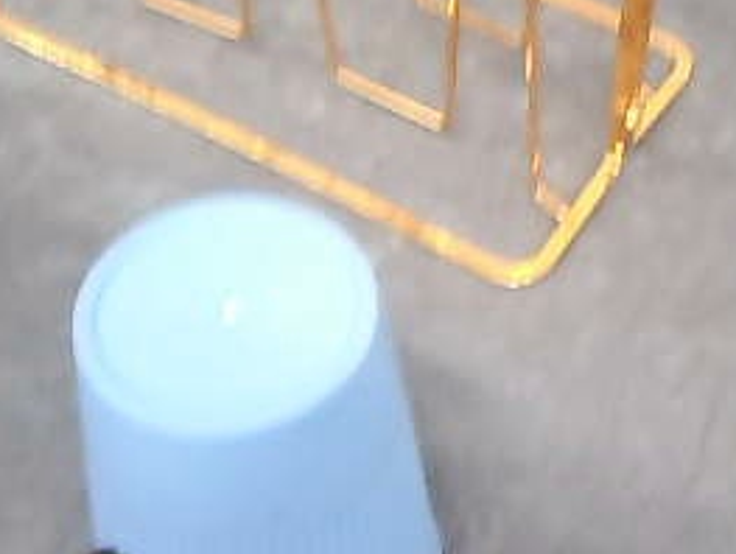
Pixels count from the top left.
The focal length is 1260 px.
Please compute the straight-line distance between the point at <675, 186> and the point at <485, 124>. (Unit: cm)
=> 6.8 cm
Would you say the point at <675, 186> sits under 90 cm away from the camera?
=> Yes
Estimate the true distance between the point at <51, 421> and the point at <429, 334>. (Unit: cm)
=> 10.6 cm
